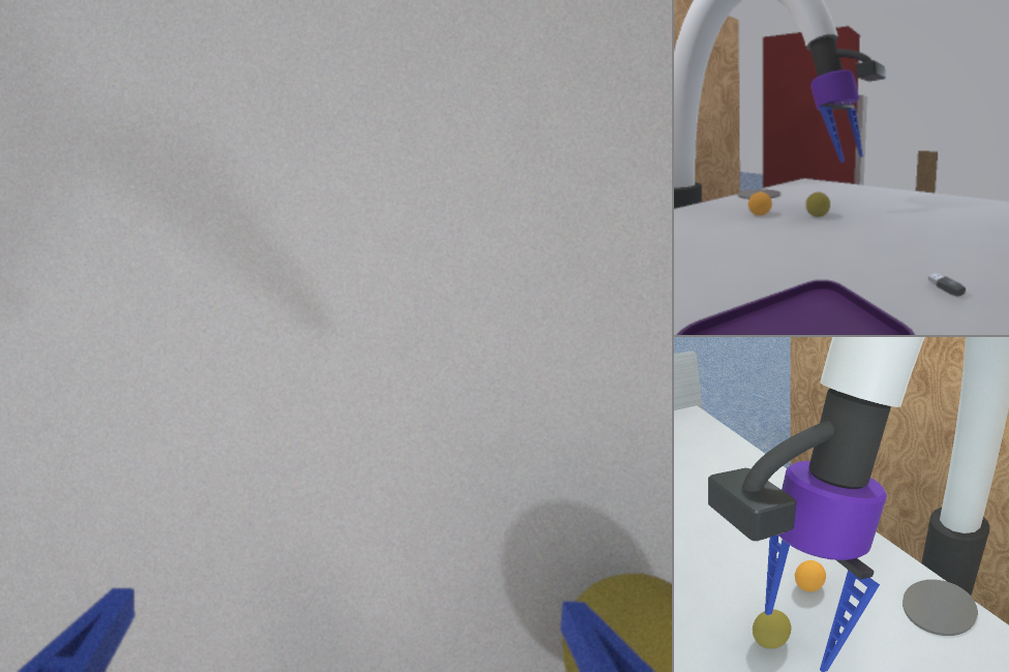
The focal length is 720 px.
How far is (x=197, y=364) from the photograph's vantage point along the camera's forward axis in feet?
0.797

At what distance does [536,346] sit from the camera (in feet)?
0.773

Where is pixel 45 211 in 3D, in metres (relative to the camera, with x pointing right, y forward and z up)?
(-0.100, 0.253, 0.043)

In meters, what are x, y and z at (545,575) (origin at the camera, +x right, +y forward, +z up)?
(0.066, 0.227, -0.075)

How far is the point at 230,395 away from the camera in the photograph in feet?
0.790

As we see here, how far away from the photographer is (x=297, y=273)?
0.802ft

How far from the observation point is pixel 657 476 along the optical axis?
0.228 meters

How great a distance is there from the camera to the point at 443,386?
0.236 m

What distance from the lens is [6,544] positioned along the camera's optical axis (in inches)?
9.45

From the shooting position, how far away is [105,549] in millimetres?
237

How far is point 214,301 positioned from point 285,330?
2.6 cm

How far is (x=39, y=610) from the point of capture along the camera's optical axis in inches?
9.31

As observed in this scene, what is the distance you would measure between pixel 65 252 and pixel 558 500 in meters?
0.184

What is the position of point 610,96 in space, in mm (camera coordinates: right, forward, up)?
(94, 244, 81)
